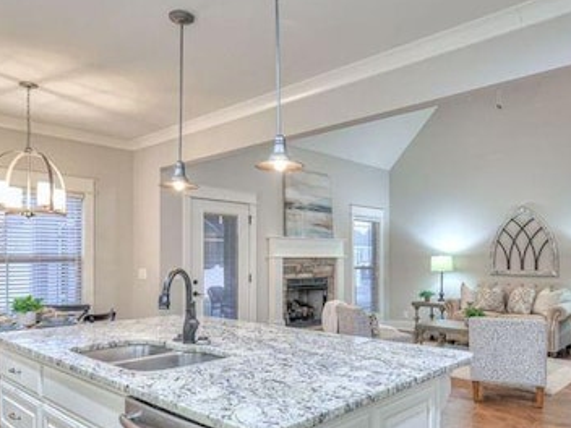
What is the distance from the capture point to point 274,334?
269cm

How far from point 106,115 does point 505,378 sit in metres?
4.42

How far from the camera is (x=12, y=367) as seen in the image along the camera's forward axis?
8.58ft

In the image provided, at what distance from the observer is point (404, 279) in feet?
27.9

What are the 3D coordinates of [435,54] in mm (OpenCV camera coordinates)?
(935, -974, 3063)

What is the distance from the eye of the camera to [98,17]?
3013mm

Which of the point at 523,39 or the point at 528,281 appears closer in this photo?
the point at 523,39

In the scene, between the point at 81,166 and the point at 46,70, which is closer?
the point at 46,70

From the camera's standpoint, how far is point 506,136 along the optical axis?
7329 millimetres

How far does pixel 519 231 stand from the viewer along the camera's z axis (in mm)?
7109

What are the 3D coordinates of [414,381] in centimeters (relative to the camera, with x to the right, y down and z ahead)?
(45, 58, 163)

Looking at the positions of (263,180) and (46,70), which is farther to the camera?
(263,180)

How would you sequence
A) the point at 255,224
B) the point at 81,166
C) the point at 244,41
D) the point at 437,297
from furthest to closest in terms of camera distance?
the point at 437,297, the point at 255,224, the point at 81,166, the point at 244,41

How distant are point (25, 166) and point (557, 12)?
16.2 ft

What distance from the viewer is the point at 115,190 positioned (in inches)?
229

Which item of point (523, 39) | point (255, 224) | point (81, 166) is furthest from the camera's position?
point (255, 224)

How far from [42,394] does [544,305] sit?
591 centimetres

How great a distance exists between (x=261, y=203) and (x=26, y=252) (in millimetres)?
2798

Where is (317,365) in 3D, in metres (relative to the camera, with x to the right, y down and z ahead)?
(0.13, 0.60, 1.90)

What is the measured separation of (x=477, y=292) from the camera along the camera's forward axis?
6980 mm

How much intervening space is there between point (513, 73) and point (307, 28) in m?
1.21

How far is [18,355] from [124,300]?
10.7 ft

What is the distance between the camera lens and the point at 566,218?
6.64 metres
